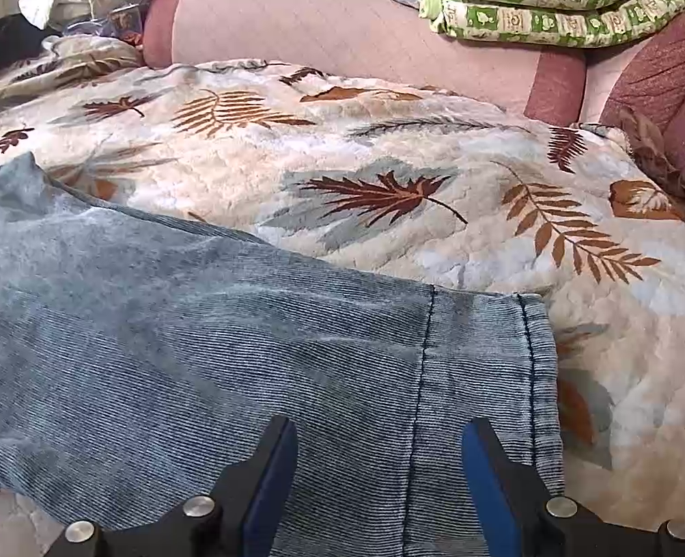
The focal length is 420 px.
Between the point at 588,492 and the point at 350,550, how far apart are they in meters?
0.113

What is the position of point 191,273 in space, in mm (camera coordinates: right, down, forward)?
(-82, -4, 218)

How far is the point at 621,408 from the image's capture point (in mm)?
183

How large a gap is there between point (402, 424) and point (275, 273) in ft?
0.344

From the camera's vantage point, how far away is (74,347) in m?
0.170

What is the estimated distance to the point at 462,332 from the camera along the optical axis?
0.651 feet

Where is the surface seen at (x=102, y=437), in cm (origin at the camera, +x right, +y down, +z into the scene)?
(-10.0, 6.2, 14.2)

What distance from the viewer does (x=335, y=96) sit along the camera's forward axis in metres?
0.521

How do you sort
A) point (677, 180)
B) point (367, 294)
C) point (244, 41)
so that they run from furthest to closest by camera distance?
point (244, 41) > point (677, 180) > point (367, 294)

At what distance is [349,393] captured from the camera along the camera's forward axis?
166 millimetres

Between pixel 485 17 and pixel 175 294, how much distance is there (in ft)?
1.802

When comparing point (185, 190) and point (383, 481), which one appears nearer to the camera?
point (383, 481)

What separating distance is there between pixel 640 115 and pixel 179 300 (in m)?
0.683

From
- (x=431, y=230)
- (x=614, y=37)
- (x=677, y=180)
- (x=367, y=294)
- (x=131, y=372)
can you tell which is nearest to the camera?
(x=131, y=372)

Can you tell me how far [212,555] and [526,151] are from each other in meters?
0.480

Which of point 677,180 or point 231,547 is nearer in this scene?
point 231,547

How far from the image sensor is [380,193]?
1.079 feet

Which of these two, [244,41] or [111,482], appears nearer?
[111,482]

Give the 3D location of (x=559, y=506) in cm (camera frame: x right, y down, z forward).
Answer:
(4.3, 4.5, 6.6)

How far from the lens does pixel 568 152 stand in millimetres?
489

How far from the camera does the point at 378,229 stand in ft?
0.945

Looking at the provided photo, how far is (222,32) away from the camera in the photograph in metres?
0.614

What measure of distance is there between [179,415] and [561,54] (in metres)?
0.727
